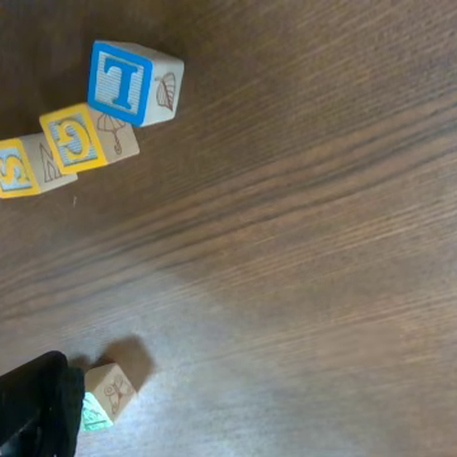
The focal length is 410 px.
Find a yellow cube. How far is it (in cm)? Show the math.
Position in the image: (90, 139)
Opposite edges: (79, 104), (100, 166)
Span in pixels = sqrt((100 - 79)^2 + (166 - 104)^2) = 65 px
Real span ≈ 3.0 cm
Depth = focal length * real span / span in pixels = 410 * 3.0 / 65 = 18.9 cm
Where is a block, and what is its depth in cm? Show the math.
Position in the image: (135, 74)
Opposite edges: (90, 77), (179, 92)
Span in pixels = sqrt((179 - 90)^2 + (92 - 77)^2) = 90 px
Real span ≈ 4.1 cm
Depth = focal length * real span / span in pixels = 410 * 4.1 / 90 = 18.7 cm
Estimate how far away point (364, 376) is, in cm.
24.6
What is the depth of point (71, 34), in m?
0.22
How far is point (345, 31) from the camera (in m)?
0.18
